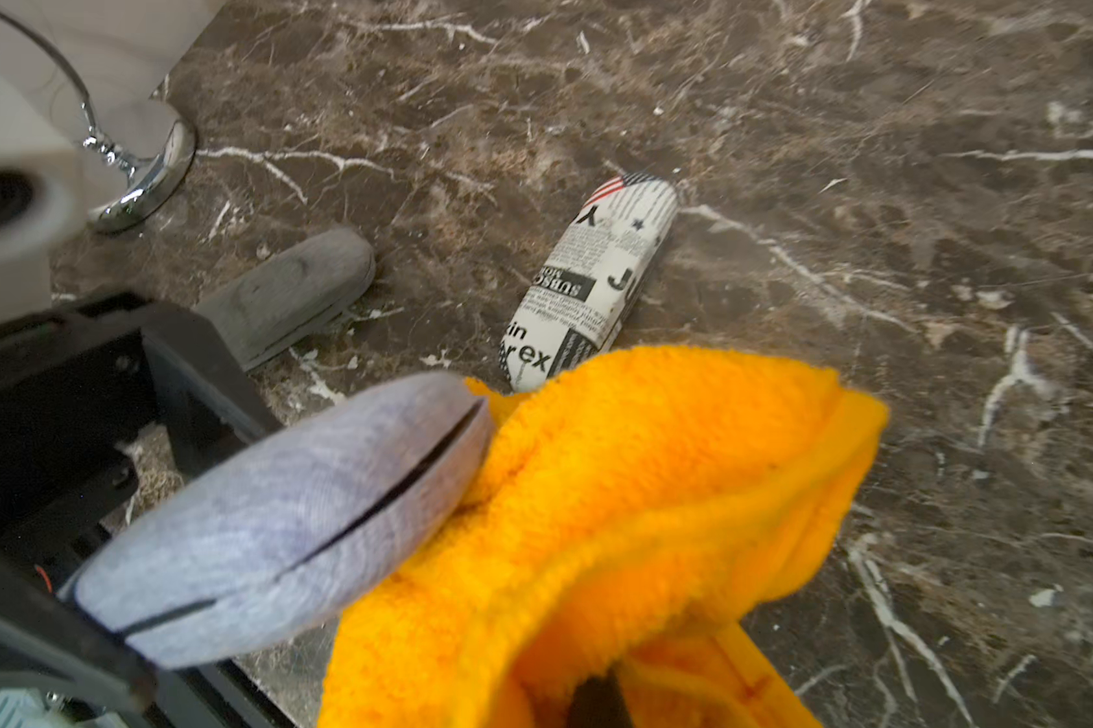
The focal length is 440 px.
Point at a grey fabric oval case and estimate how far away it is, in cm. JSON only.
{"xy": [278, 537], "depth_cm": 7.2}
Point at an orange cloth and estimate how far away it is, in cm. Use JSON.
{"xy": [719, 456], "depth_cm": 8.0}
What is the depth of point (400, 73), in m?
0.42
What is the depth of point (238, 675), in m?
0.28
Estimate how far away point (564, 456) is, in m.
0.08
